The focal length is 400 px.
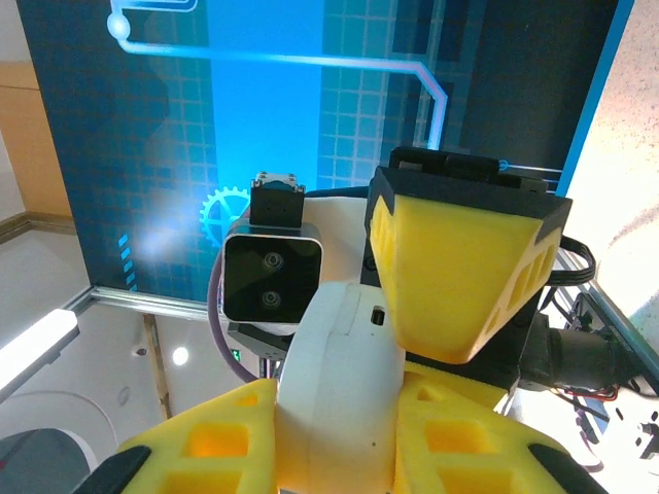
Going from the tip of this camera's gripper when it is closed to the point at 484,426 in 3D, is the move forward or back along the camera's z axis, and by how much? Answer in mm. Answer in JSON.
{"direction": "back", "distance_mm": 26}

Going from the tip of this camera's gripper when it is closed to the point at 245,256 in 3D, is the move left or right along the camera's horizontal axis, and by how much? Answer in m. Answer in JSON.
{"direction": "left", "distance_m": 0.036}

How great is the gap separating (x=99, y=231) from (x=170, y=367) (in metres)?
2.999

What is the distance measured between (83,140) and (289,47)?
17.75 inches

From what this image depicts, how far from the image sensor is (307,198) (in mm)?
178

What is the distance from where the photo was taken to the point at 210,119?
0.721m

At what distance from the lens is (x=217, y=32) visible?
25.70 inches

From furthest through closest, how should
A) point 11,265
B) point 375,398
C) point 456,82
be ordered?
1. point 11,265
2. point 456,82
3. point 375,398

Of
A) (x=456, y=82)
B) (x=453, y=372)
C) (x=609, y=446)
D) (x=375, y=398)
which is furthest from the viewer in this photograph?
(x=456, y=82)

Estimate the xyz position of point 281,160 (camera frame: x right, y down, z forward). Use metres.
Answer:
(-0.090, -0.166, 0.733)

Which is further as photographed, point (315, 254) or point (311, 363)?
point (315, 254)

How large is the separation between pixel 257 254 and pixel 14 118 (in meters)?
2.562

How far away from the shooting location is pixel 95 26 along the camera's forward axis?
68.0 centimetres

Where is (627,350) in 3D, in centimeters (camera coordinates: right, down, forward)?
(30.8, 10.3, 41.4)

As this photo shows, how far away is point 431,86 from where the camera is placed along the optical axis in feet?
2.096

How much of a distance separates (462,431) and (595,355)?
0.445 m

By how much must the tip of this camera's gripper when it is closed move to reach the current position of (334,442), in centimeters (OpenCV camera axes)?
(-0.1, 0.0, -2.0)

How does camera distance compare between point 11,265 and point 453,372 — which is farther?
point 11,265

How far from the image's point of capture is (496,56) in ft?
1.990

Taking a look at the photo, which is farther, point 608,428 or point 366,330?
point 608,428

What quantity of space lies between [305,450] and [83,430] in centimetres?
339.8

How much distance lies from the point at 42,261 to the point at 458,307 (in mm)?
2789

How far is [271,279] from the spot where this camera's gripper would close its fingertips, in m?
0.085

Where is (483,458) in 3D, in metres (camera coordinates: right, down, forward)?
(0.022, 0.030, 0.058)

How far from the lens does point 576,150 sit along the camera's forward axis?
62.7cm

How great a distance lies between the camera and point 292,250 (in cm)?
16.6

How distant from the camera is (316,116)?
689 mm
